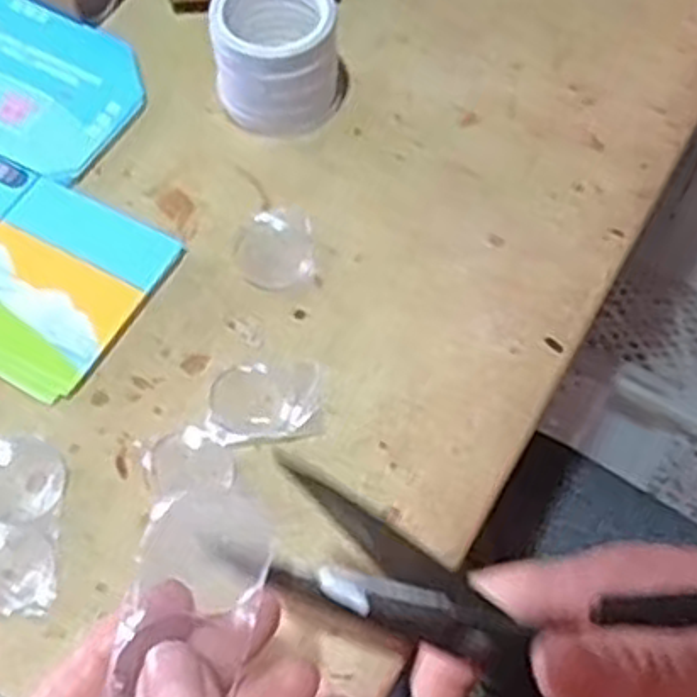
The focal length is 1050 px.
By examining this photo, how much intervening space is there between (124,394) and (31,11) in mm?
187

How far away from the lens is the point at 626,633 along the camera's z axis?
241 millimetres

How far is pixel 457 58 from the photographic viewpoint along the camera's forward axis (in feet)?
1.494

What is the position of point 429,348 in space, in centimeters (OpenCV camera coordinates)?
(3.0, 0.0, 38.1)

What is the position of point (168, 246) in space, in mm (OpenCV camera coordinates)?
(-67, -38, 399)

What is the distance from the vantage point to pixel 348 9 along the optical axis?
1.522 ft

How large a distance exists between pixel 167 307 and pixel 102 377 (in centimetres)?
3.6

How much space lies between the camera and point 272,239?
15.81 inches

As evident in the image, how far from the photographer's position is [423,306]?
390 millimetres

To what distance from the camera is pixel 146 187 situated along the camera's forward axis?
0.418m

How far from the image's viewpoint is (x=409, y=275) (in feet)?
1.303

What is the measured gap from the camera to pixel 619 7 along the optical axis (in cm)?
46.8

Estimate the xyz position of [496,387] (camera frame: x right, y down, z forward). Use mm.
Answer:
(53, 14, 371)

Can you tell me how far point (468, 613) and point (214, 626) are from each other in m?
0.067

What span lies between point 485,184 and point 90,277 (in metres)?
0.157

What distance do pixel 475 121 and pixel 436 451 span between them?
152 millimetres

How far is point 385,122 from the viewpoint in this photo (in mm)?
438
